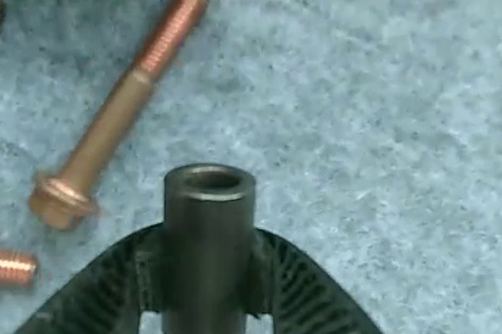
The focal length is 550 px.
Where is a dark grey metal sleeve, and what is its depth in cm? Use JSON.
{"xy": [208, 198], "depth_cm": 10.4}
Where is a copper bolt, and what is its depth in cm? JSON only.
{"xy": [60, 200], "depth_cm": 14.4}
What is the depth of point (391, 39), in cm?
15.9
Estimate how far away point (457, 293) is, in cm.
16.2
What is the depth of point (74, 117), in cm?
16.0
